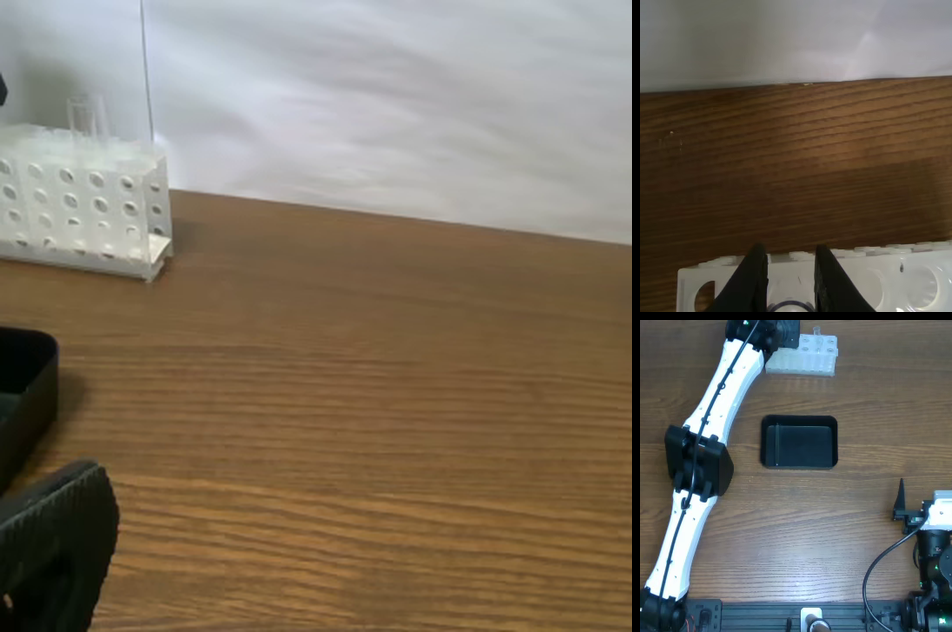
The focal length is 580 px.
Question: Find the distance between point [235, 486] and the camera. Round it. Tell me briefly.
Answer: Point [235, 486] appears at a camera distance of 12 in.

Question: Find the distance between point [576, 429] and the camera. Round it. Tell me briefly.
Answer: Point [576, 429] appears at a camera distance of 14 in.

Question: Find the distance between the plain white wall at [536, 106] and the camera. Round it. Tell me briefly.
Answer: The plain white wall at [536, 106] appears at a camera distance of 21 in.

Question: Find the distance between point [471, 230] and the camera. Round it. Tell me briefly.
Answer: Point [471, 230] appears at a camera distance of 24 in.

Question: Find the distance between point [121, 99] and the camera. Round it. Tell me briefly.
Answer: Point [121, 99] appears at a camera distance of 23 in.

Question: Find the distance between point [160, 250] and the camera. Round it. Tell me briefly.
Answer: Point [160, 250] appears at a camera distance of 19 in.

